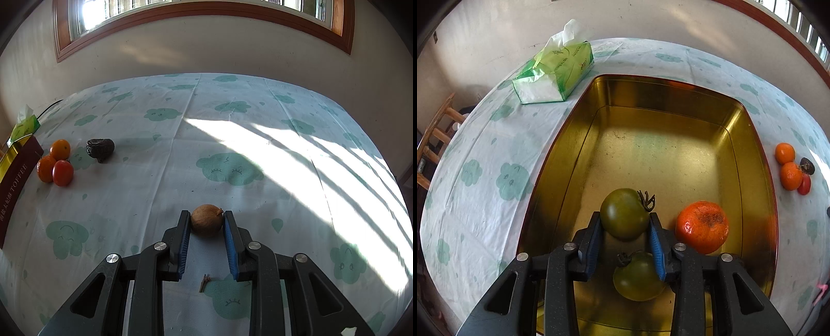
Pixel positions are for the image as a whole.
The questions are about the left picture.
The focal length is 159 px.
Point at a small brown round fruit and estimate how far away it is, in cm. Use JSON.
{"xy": [206, 223], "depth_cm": 10.7}
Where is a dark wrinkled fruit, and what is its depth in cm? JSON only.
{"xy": [100, 150], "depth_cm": 15.8}
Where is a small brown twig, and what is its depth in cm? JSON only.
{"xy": [203, 283], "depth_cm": 9.6}
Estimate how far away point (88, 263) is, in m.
0.096
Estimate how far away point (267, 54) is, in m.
0.454
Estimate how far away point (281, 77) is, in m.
0.510
